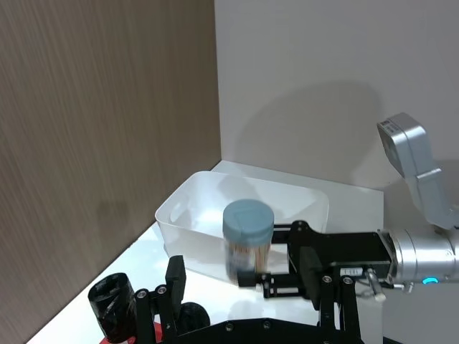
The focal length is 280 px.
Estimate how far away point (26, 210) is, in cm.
40.3
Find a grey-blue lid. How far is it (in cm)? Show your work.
Pixel: (247, 218)
Opposite edges: (223, 223), (273, 223)
Apparent span = 273 - 223 = 50 px
Physical span ≈ 4.7 cm
Depth = focal length × physical span / apparent span = 280 × 4.7 / 50 = 26.3 cm
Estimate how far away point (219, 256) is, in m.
0.492
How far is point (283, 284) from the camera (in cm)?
27.0
